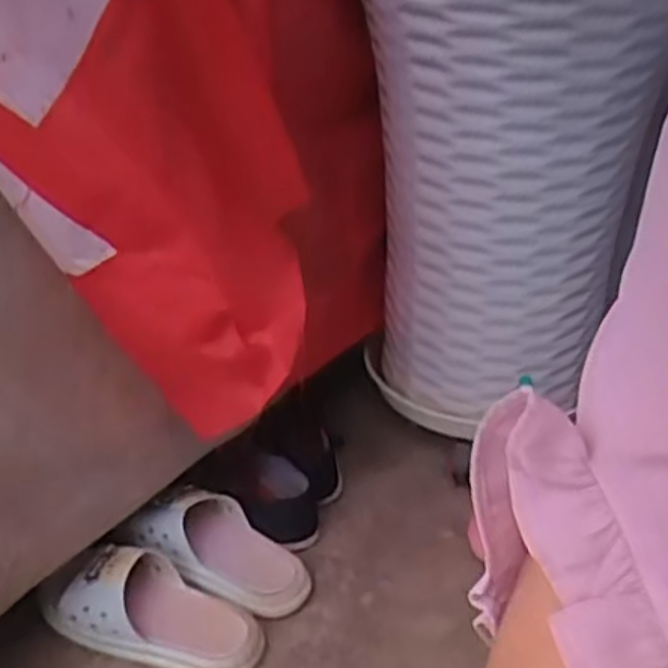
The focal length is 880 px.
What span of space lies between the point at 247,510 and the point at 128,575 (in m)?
0.166

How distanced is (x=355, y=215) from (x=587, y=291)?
10.69 inches

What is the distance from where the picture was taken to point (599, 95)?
0.835 metres

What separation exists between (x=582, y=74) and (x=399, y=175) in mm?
241

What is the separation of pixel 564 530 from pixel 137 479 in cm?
73.5

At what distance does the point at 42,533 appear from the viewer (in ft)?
2.571

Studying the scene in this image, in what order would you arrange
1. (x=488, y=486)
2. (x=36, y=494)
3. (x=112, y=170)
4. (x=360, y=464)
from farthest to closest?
(x=360, y=464), (x=36, y=494), (x=112, y=170), (x=488, y=486)

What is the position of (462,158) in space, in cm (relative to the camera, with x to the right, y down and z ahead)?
(13.0, -17.7, 89.5)

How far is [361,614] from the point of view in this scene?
3.054 feet

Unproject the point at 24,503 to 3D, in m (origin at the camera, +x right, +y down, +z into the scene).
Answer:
(-0.266, 0.146, 0.756)

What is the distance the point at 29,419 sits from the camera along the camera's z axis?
734 millimetres

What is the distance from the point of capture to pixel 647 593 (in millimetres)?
201

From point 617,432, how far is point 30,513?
2.151 feet

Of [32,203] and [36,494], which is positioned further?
[36,494]

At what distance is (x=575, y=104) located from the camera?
837 mm

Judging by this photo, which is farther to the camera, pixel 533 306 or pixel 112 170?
pixel 533 306

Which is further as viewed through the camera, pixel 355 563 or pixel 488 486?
pixel 355 563

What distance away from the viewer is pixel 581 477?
0.707 ft

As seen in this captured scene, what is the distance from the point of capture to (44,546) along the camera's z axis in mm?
790

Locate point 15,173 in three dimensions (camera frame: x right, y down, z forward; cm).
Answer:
(-21.9, -11.0, 60.0)

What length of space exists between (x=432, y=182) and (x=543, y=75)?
0.535 ft

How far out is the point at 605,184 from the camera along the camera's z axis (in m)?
0.923

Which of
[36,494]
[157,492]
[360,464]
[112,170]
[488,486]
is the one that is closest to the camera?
[488,486]
